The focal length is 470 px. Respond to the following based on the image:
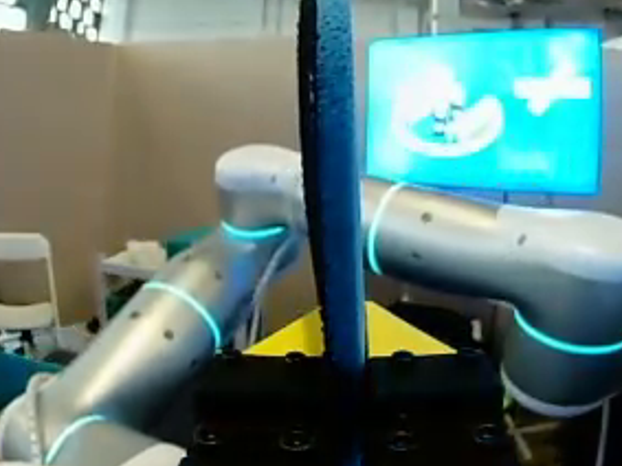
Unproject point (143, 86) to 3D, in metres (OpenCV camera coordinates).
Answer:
(-1.030, -0.838, 2.594)

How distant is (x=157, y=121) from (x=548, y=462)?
272.0cm

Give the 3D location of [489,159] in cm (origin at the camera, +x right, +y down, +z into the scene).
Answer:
(71.7, -28.0, 176.4)

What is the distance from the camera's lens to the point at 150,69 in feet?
8.402

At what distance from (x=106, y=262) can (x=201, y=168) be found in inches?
30.60

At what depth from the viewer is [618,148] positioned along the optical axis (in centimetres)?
197.0

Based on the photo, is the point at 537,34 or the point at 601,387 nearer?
the point at 601,387

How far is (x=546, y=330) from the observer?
358mm

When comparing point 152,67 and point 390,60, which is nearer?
point 390,60

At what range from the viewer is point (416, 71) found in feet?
6.090

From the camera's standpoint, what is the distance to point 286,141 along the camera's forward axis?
243.8cm

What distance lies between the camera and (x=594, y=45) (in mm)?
1359

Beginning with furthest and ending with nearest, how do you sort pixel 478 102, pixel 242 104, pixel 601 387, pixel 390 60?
pixel 242 104 → pixel 390 60 → pixel 478 102 → pixel 601 387

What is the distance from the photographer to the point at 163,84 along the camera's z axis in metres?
2.559

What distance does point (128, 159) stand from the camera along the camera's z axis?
2704mm

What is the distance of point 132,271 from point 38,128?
1036mm

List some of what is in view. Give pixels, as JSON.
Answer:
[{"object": "insole", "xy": [328, 249]}]

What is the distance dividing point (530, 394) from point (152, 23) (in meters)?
8.595
